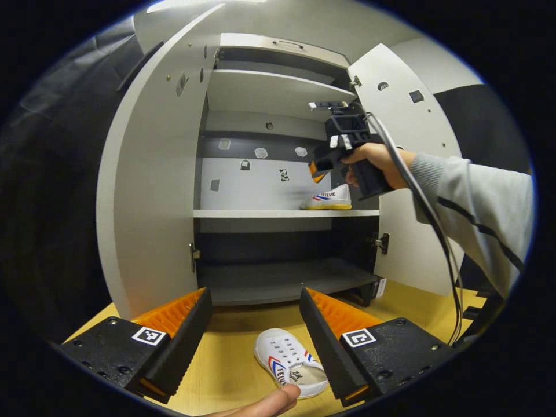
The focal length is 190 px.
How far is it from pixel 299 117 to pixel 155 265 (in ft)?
2.48

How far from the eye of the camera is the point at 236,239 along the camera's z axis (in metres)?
0.57

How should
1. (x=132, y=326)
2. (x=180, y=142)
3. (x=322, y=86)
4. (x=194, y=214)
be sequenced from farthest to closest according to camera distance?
1. (x=322, y=86)
2. (x=194, y=214)
3. (x=180, y=142)
4. (x=132, y=326)

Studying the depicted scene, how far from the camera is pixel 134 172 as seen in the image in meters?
0.10

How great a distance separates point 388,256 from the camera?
1.297 feet

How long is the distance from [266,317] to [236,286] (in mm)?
141

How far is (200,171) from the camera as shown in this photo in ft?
1.81

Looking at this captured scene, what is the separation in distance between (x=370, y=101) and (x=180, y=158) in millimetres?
551

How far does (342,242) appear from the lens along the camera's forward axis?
0.61 meters

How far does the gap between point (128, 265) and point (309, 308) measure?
0.14m

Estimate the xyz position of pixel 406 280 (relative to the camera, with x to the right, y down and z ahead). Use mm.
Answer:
(306, 183, 321)

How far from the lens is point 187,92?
0.20m

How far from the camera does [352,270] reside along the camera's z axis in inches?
18.77

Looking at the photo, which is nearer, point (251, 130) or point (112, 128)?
point (112, 128)

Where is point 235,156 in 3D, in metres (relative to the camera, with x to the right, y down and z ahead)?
(-0.148, -0.213, 0.620)

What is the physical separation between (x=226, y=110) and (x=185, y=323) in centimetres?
73.8

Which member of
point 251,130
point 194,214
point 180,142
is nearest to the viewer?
point 180,142

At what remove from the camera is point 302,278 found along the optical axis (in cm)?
43.5

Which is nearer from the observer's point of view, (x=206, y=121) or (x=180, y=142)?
(x=180, y=142)

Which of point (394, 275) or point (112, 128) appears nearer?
point (112, 128)

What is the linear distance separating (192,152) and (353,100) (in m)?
0.58

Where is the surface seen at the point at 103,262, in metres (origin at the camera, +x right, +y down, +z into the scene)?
(-0.109, 0.040, 0.073)

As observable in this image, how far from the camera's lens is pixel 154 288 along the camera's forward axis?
125mm
